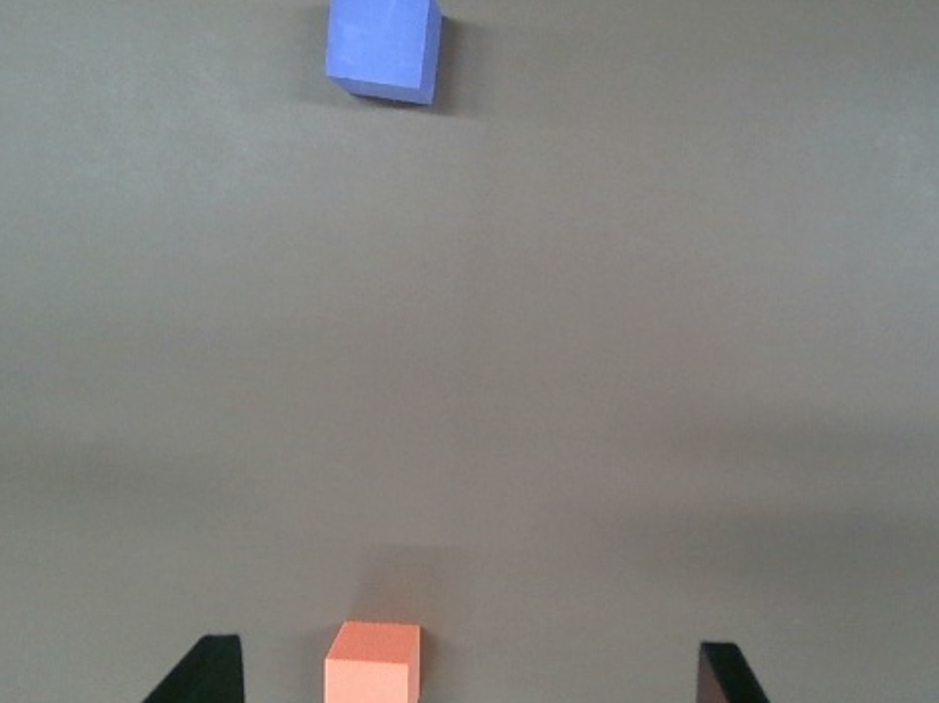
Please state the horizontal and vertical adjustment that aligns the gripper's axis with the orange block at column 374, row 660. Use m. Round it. 0.10 m to the left; 0.19 m down
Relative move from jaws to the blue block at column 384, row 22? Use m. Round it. 0.07 m to the left; 0.24 m up; 0.33 m forward
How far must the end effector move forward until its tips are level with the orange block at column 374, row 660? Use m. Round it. about 0.37 m
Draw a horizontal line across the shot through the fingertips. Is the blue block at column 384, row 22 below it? no
